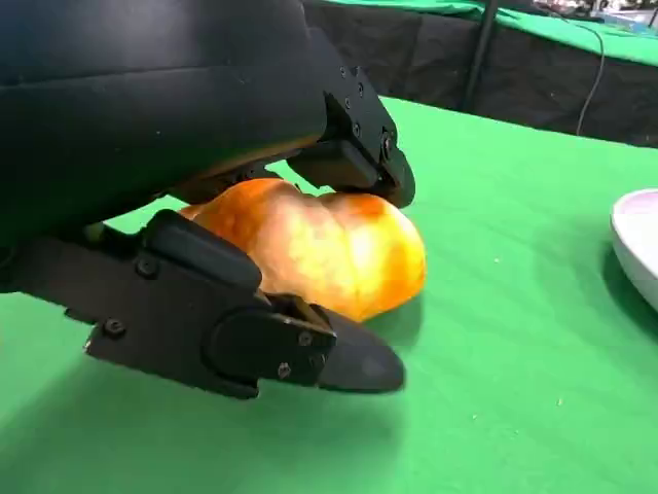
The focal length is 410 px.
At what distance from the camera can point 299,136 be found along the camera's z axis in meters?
0.084

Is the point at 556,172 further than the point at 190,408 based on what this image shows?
Yes

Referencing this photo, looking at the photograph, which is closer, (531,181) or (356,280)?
(356,280)

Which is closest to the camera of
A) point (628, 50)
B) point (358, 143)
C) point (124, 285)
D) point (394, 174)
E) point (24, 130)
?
point (24, 130)

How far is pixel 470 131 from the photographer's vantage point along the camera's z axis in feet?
1.411

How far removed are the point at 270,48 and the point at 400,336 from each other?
0.392 ft

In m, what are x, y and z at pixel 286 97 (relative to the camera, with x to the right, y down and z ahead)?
(-0.010, -0.030, 0.080)

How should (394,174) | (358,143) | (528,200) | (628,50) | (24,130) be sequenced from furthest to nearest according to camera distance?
(628,50)
(528,200)
(394,174)
(358,143)
(24,130)

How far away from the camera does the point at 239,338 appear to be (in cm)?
8.6

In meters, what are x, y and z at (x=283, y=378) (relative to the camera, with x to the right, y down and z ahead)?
(-0.012, 0.030, 0.092)

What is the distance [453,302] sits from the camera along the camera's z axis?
184 mm

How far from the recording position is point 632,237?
0.736ft

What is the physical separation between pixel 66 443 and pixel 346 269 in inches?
3.80

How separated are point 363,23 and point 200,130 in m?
0.914

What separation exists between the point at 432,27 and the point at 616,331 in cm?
82.9

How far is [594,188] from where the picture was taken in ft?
1.053

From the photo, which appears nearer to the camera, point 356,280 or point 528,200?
point 356,280

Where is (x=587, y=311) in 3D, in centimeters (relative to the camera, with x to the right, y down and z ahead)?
(11.8, 2.9, 18.6)

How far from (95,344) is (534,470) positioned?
4.86 inches

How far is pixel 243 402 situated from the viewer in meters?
0.131

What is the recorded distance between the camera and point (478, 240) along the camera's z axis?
23.4cm

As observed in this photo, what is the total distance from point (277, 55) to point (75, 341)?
0.130 meters

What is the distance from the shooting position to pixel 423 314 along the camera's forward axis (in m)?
0.175
